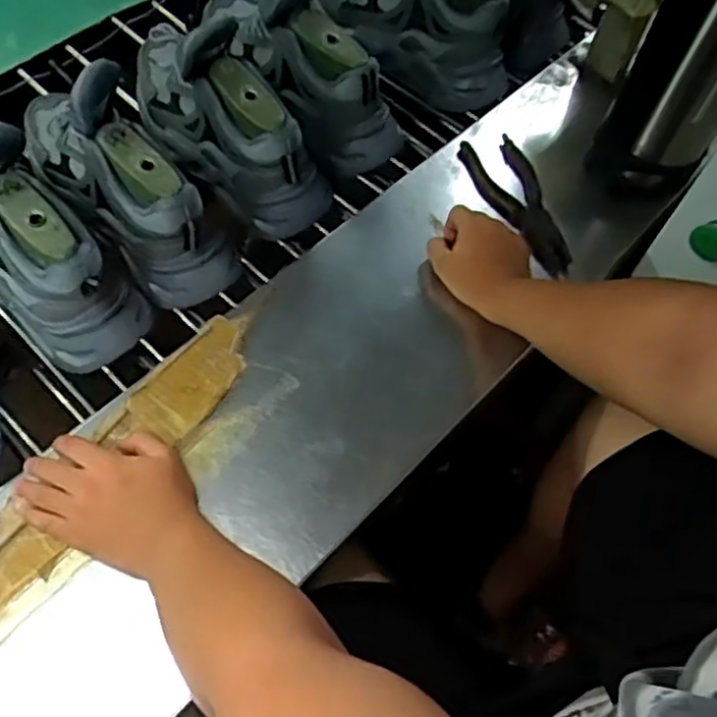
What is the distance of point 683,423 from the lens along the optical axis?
1.492ft

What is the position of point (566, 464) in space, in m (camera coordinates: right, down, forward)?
(0.245, 0.125, 0.814)

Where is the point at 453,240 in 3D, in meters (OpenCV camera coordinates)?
(0.100, -0.125, 0.728)

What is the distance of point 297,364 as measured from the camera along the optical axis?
0.659 meters

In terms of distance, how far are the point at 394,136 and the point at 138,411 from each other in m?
0.435

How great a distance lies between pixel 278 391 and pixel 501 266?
25.2 cm

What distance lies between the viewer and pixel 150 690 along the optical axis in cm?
52.4

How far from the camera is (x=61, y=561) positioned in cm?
55.8

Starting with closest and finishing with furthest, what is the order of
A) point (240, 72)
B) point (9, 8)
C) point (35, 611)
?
point (35, 611) < point (240, 72) < point (9, 8)

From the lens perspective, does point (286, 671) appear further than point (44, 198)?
No

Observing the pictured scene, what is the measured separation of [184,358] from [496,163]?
0.502 metres

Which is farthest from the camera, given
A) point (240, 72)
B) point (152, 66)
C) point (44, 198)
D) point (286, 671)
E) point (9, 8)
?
point (9, 8)

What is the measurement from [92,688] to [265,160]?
497 millimetres

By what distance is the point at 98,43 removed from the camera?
951 mm

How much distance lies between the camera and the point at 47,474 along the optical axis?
568mm

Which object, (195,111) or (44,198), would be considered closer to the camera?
(44,198)

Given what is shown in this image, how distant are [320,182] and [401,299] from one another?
15.8cm

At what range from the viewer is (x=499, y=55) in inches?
35.19

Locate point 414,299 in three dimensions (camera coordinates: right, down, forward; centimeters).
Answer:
(5.9, -6.2, 71.6)

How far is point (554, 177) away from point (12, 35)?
29.90 inches

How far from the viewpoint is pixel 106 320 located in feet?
2.127

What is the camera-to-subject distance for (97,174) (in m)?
0.663

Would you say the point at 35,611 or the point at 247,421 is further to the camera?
the point at 247,421
